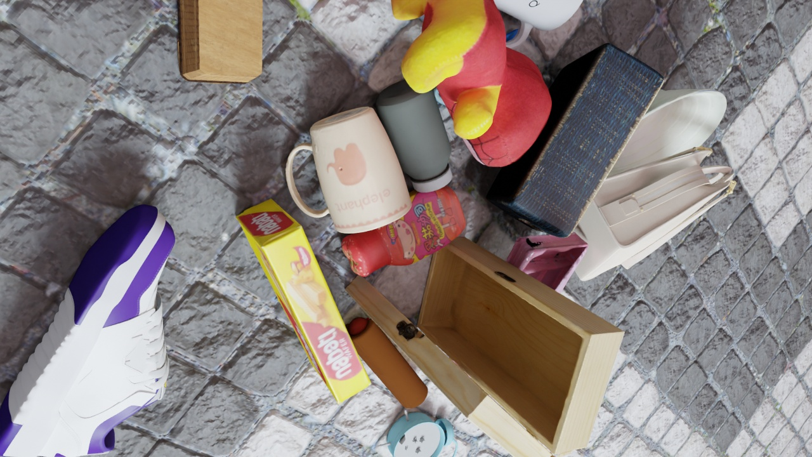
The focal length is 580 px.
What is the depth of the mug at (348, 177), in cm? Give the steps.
Opposite edges: (323, 119), (366, 231)
Physical size ≈ 11.7 cm
Size in pixels = sqrt((366 - 323)^2 + (231 - 119)^2) = 120 px
Depth = focal length * physical size / size in pixels = 580 * 11.7 / 120 = 56.5 cm
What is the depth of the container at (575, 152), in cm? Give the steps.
Opposite edges: (625, 53), (523, 223)
Physical size ≈ 21.5 cm
Size in pixels = sqrt((625 - 523)^2 + (223 - 53)^2) = 198 px
Depth = focal length * physical size / size in pixels = 580 * 21.5 / 198 = 63.0 cm
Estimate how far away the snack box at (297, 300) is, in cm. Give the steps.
Opposite edges: (259, 204), (355, 394)
Physical size ≈ 21.3 cm
Size in pixels = sqrt((355 - 259)^2 + (394 - 204)^2) = 213 px
Depth = focal length * physical size / size in pixels = 580 * 21.3 / 213 = 58.0 cm
